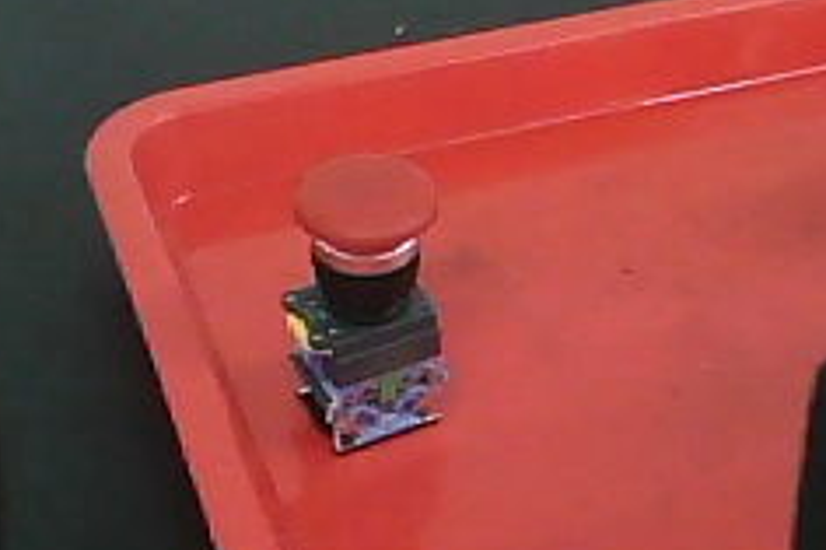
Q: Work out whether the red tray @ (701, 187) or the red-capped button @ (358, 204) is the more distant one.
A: the red tray
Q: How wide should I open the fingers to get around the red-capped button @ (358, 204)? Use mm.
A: around 37 mm
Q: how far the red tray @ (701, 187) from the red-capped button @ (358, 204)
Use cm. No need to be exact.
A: around 18 cm
